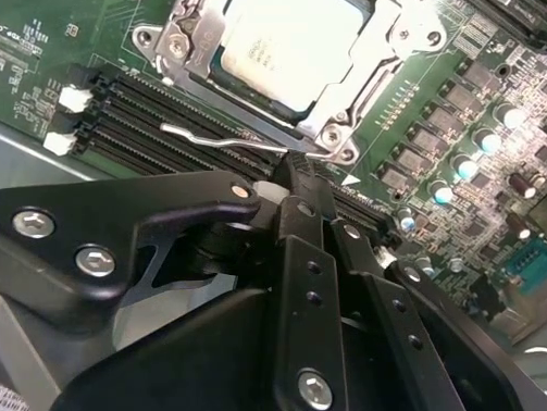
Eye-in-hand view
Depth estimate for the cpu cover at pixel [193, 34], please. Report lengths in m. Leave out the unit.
0.156

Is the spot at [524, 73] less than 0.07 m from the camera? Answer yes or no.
no

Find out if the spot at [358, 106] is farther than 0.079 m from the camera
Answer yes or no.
yes

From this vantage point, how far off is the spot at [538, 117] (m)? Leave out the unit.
0.177

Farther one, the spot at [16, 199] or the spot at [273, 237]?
spot at [273, 237]

